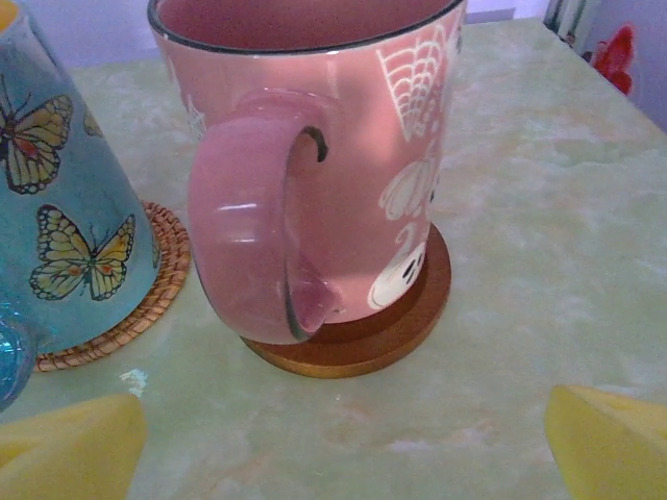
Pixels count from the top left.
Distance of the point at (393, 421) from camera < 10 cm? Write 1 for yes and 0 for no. 0
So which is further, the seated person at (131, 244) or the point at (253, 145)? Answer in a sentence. I'd need a view that shows the seated person, and this one doesn't.
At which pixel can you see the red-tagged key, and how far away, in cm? No red-tagged key in view, so I can't say.
